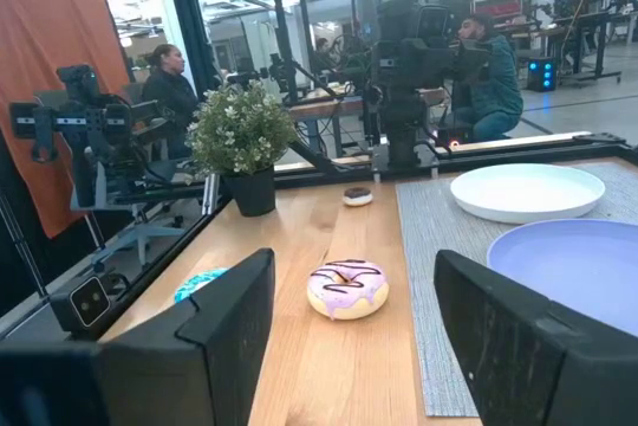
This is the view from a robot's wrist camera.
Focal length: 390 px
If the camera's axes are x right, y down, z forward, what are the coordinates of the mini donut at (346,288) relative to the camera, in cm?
3.0, 7.2, 37.3
